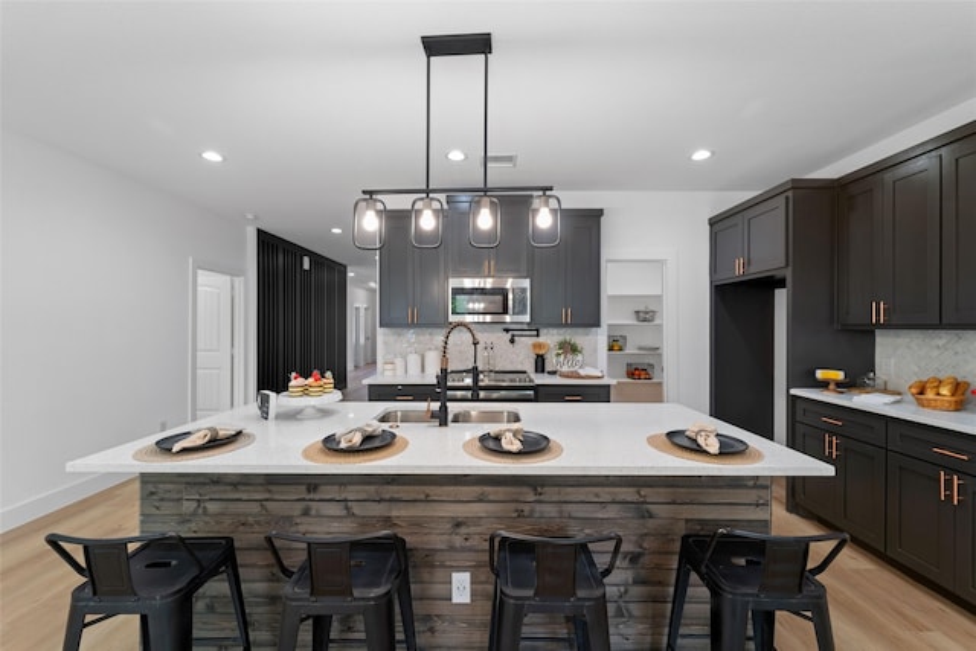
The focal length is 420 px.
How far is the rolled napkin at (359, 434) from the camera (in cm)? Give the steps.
Edges: (338, 444), (382, 427)
Physical size ≈ 17.9 cm
Size in the image = √((382 - 338)² + (444 - 427)²) = 47 px
Distance = focal length · physical size / size in the image = 420 · 17.9 / 47 = 160.0 cm
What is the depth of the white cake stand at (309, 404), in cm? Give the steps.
Edges: (276, 404), (341, 400)
Physical size ≈ 32.1 cm
Size in the image = √((341 - 276)² + (404 - 400)²) = 65 px
Distance = focal length · physical size / size in the image = 420 · 32.1 / 65 = 207.4 cm
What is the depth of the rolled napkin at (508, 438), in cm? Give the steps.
Edges: (489, 433), (523, 433)
Physical size ≈ 13.0 cm
Size in the image = 523 - 489 = 34 px
Distance = focal length · physical size / size in the image = 420 · 13.0 / 34 = 160.6 cm
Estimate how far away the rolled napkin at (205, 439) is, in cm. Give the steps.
Edges: (170, 450), (242, 431)
Physical size ≈ 28.6 cm
Size in the image = √((242 - 170)² + (450 - 431)²) = 74 px
Distance = focal length · physical size / size in the image = 420 · 28.6 / 74 = 162.3 cm
